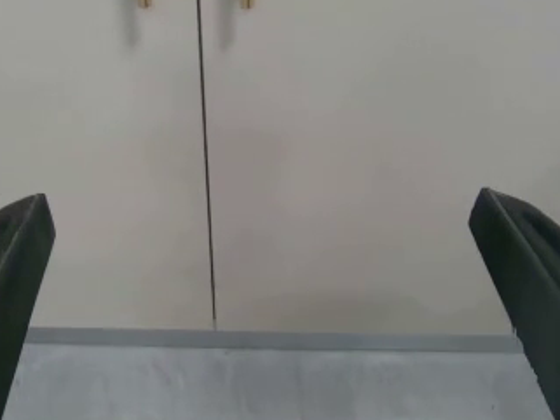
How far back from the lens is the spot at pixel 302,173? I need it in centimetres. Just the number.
58.3
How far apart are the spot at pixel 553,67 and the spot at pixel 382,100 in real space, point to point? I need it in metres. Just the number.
0.148
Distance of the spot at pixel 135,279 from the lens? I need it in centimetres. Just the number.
67.1
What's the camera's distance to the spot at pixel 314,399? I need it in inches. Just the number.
30.6
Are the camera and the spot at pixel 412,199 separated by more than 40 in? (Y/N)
N
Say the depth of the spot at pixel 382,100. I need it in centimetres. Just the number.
53.5
